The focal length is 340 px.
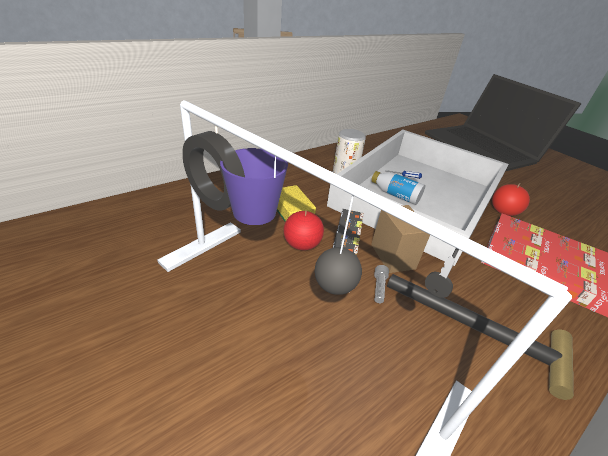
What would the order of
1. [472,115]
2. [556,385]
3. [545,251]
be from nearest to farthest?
[556,385], [545,251], [472,115]

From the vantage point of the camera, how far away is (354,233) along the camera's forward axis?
655 millimetres

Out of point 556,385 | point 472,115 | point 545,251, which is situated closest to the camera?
point 556,385

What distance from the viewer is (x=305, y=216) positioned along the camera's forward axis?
62.7 centimetres

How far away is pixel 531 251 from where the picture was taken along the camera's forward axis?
66.8cm

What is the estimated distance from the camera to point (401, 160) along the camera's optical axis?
101.1 centimetres

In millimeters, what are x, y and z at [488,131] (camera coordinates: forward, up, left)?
(1210, 343, -657)

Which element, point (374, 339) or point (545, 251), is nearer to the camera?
point (374, 339)

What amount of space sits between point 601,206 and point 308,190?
2.601 ft

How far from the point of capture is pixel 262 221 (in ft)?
1.51

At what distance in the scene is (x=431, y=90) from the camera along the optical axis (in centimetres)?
140.2

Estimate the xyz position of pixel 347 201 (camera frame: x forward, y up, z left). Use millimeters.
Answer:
(747, 58, -96)

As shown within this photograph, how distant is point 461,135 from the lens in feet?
3.92

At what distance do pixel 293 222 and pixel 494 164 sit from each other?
611 millimetres

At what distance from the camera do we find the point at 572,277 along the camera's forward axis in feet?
2.03

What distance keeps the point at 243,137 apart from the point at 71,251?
1.359 ft

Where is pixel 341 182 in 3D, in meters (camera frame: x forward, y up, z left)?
(0.340, 0.045, -0.038)

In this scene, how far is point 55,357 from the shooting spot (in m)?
0.45

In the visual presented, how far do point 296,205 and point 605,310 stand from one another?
0.59 m

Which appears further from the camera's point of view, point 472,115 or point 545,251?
point 472,115

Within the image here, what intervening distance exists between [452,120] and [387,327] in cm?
110.2

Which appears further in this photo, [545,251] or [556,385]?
[545,251]

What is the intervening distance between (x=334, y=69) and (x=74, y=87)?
0.69 metres
